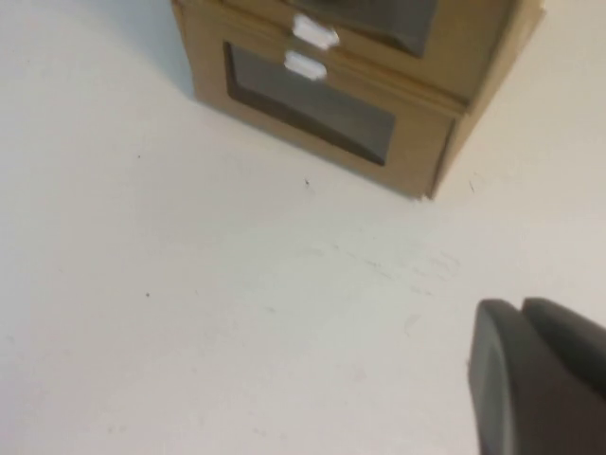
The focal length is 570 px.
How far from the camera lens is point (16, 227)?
1.941 feet

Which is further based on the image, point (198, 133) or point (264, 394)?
point (198, 133)

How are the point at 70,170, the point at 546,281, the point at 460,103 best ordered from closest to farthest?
the point at 460,103, the point at 546,281, the point at 70,170

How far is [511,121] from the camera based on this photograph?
1.996ft

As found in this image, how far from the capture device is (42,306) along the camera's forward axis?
55.2cm

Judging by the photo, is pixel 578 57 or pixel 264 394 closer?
pixel 264 394

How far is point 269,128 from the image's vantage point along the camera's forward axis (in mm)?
607

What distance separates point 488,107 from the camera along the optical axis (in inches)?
24.33

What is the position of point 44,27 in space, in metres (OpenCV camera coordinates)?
(-0.309, -0.265, 0.715)

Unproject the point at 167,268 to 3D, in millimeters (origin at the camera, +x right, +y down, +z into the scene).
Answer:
(-125, 28, 561)

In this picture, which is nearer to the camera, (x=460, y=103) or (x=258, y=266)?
(x=460, y=103)

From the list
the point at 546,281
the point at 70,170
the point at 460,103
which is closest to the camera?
the point at 460,103

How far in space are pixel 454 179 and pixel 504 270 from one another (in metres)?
0.107

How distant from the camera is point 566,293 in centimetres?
52.2

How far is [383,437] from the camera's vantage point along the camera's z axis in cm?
47.9

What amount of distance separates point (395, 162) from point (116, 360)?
316mm

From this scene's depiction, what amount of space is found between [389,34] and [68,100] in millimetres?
407

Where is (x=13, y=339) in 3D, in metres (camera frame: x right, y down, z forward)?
(-0.262, 0.094, 0.539)

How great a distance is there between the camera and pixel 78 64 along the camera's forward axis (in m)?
0.683

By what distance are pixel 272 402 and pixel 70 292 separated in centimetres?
22.5

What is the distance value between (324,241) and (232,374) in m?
0.155

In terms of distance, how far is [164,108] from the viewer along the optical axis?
648 mm

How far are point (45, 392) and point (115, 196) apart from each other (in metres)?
0.204
